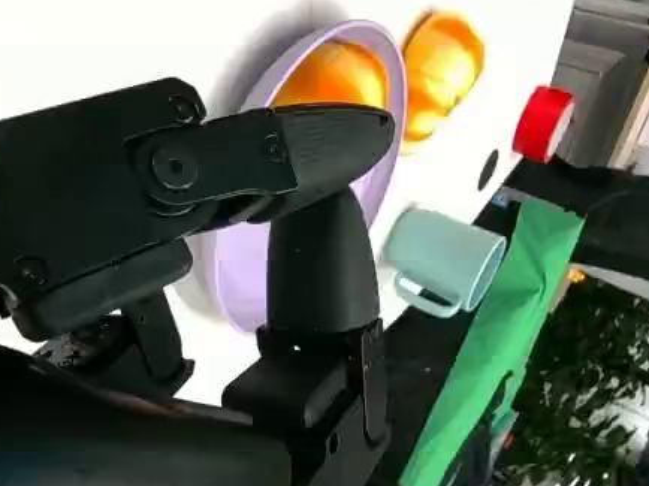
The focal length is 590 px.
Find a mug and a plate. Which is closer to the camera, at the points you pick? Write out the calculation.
Mug: pixel (444, 260), depth ≈ 55.0 cm
Plate: pixel (234, 263), depth ≈ 34.8 cm
Depths: 34.8 < 55.0
Closer to the camera: plate
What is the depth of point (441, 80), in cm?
41.7
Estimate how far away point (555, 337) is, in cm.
412.6
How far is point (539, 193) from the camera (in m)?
1.371
